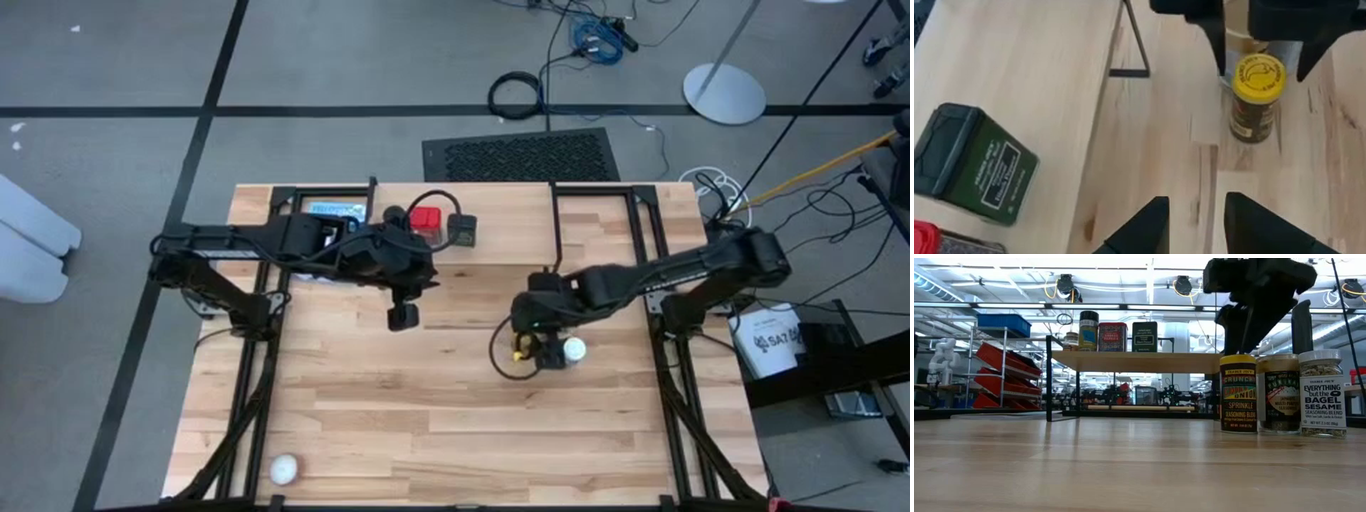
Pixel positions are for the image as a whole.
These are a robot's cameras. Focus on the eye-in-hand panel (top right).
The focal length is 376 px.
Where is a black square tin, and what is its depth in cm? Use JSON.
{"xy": [969, 163], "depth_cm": 21.8}
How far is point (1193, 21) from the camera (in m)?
0.287
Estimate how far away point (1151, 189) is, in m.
0.428
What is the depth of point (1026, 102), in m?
0.317
